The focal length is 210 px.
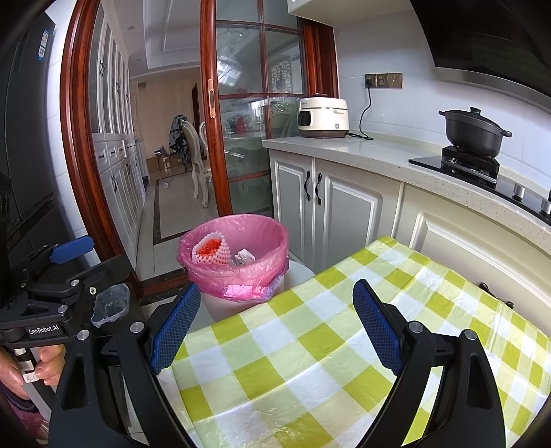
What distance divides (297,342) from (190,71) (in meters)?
5.511

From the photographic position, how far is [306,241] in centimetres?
103.2

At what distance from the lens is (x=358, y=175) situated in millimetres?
623

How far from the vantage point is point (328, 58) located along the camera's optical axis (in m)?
1.054

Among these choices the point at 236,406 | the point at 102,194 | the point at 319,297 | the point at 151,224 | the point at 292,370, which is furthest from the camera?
the point at 151,224

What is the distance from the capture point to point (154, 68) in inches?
116.18

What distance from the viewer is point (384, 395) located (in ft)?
0.641

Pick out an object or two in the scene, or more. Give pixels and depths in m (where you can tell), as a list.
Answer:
- crumpled white wrapper [244, 257]
- green-and-white checked tablecloth [327, 344]: 0.291 m

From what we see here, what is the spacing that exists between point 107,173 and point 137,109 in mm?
3941

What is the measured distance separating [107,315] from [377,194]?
4.205 feet

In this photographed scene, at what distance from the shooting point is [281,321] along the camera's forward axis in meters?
0.341

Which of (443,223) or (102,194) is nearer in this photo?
(443,223)

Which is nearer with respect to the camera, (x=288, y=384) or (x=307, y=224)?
(x=288, y=384)

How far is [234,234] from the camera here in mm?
565

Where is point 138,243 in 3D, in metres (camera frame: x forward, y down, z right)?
(1.767, 0.157, -1.363)

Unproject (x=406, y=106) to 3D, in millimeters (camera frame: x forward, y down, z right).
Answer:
(822, -627, 668)

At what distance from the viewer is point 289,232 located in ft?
3.785

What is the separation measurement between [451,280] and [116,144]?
2.357 metres
